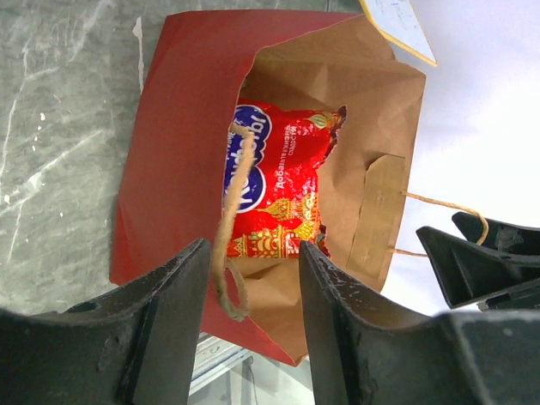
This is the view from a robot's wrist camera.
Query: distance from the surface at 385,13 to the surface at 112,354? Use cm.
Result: 60.3 cm
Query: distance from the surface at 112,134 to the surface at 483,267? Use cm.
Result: 38.9 cm
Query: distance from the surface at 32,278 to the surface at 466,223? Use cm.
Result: 47.6 cm
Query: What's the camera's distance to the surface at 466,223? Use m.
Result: 0.390 m
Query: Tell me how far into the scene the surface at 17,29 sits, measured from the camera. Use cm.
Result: 28.6 cm
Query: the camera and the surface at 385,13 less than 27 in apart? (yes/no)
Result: Yes
